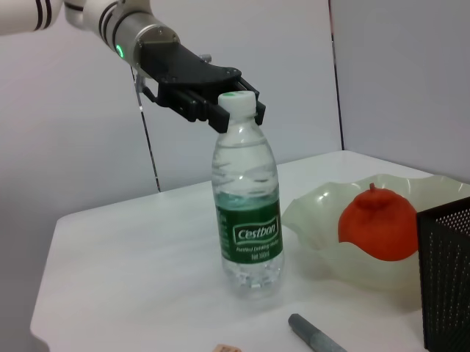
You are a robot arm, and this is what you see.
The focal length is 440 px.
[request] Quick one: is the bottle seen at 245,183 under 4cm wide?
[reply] No.
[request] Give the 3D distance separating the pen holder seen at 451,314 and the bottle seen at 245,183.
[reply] ~18cm
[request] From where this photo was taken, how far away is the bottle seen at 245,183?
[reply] The bottle seen at 245,183 sits about 39cm away.
